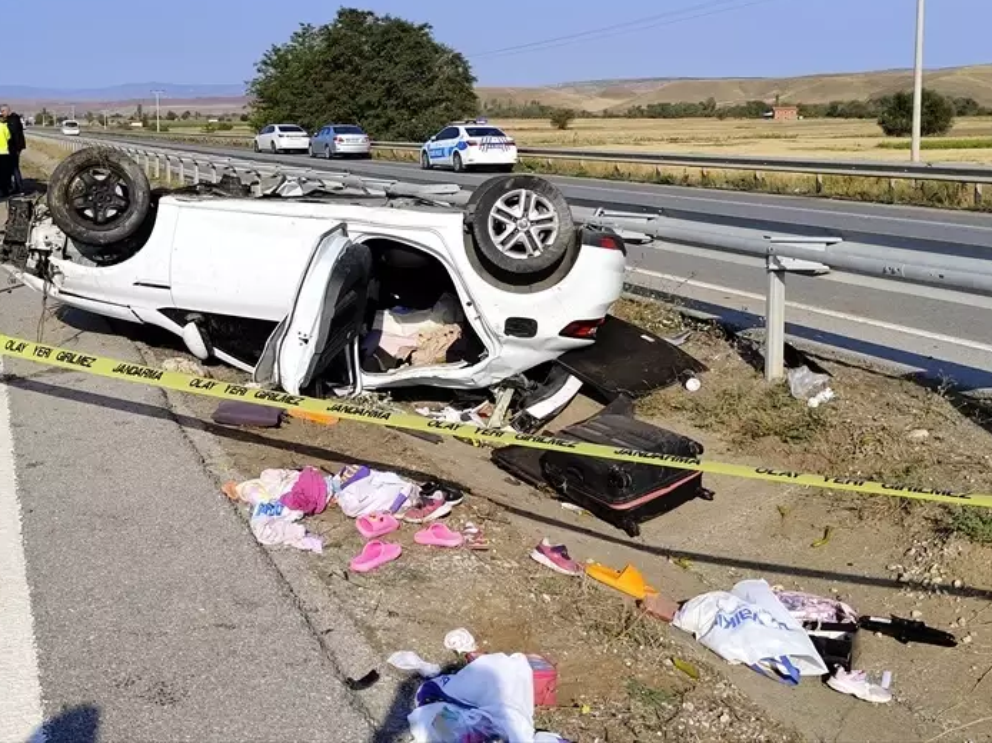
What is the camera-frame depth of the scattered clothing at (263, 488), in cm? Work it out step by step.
Edge pixels: (234, 488), (298, 477)
True span across the line of sight ≈ 27.4 cm
Span in the image = √((298 − 234)² + (488 − 477)²) = 65 px
Focal length ≈ 1200 px
Depth = focal length × true span ÷ span in the image = 1200 × 27.4 ÷ 65 = 505.8 cm
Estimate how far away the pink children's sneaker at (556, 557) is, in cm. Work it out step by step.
Edge pixels: (532, 548), (583, 572)
True span across the line of sight ≈ 21.5 cm
Span in the image = √((583 − 532)² + (572 − 548)²) = 56 px
Depth = focal length × true span ÷ span in the image = 1200 × 21.5 ÷ 56 = 460.7 cm
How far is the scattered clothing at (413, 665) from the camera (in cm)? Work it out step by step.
Edge pixels: (392, 652), (435, 675)
True span across the line of sight ≈ 14.5 cm
Span in the image = √((435 − 392)² + (675 − 652)²) = 49 px
Depth = focal length × true span ÷ span in the image = 1200 × 14.5 ÷ 49 = 355.1 cm
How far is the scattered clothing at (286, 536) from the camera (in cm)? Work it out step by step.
Edge pixels: (250, 529), (321, 539)
True span across the line of sight ≈ 27.8 cm
Span in the image = √((321 − 250)² + (539 − 529)²) = 72 px
Depth = focal length × true span ÷ span in the image = 1200 × 27.8 ÷ 72 = 463.3 cm
